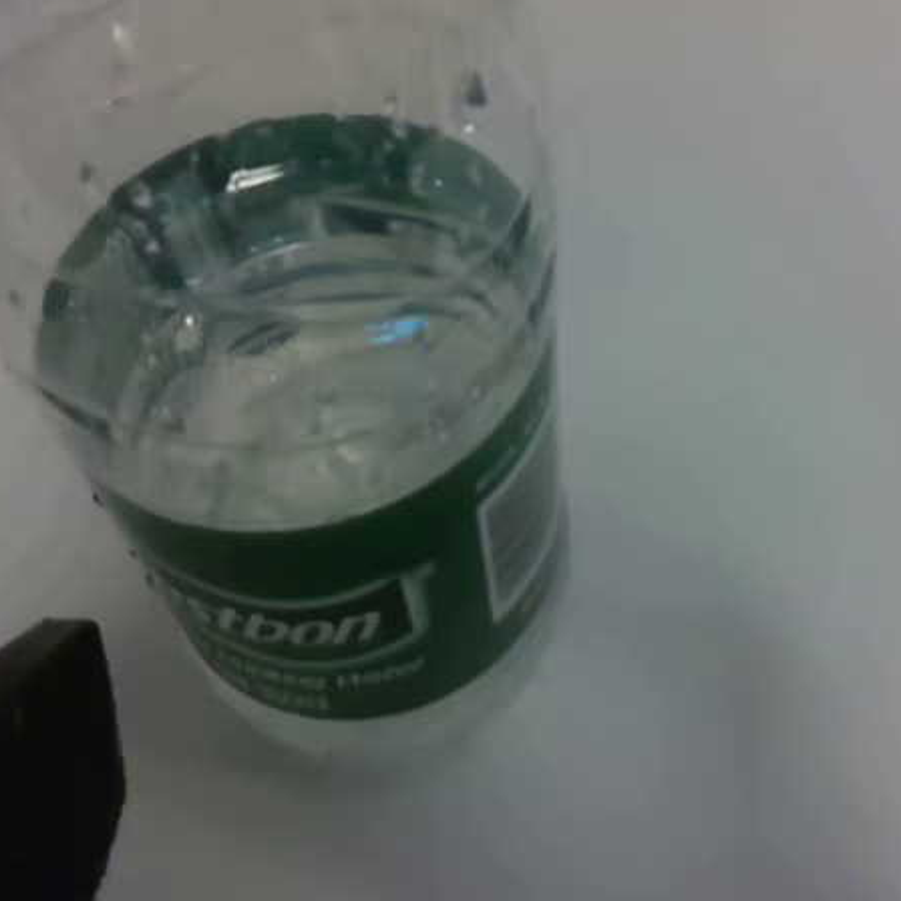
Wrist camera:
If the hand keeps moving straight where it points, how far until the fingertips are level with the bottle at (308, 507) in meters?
Approximately 0.010m.
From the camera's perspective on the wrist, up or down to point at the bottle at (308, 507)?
It has to go up to point at the bottle at (308, 507).
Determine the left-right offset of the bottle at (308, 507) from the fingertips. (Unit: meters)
Should be 0.029m left.
